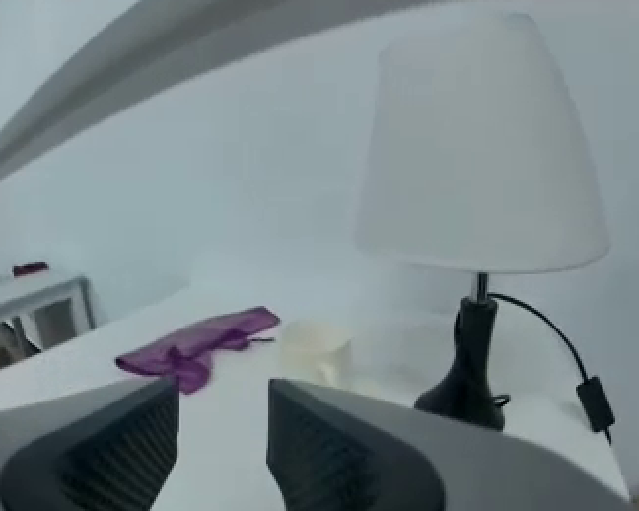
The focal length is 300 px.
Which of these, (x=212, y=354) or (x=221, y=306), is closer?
(x=212, y=354)

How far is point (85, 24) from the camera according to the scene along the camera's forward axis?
48.5 centimetres

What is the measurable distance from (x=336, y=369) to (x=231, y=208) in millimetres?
490

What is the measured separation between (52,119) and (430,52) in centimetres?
136.4

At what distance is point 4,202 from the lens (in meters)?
1.155

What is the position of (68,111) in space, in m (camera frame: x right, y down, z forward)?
(-0.920, -0.559, 0.780)

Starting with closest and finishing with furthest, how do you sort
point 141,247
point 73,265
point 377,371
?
point 377,371
point 141,247
point 73,265

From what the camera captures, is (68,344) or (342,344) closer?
(342,344)

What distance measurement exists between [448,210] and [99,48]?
0.901 meters

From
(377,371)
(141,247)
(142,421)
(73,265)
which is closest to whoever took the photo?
(142,421)

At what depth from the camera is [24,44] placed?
59.0cm

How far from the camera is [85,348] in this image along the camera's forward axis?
408 mm

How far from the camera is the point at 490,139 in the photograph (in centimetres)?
17.7

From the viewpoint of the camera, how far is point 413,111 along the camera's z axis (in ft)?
0.682

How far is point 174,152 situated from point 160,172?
77mm

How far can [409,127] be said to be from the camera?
0.212m

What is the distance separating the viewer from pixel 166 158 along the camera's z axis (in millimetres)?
690

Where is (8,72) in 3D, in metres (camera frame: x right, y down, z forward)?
(-1.240, -0.790, 0.660)

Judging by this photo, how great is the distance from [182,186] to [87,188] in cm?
49.5

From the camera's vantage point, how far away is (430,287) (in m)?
0.555

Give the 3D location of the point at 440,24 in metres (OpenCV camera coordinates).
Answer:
(0.233, -0.382, 0.441)

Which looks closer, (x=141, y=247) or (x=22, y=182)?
(x=141, y=247)

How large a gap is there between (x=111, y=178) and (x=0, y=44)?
3.461 feet
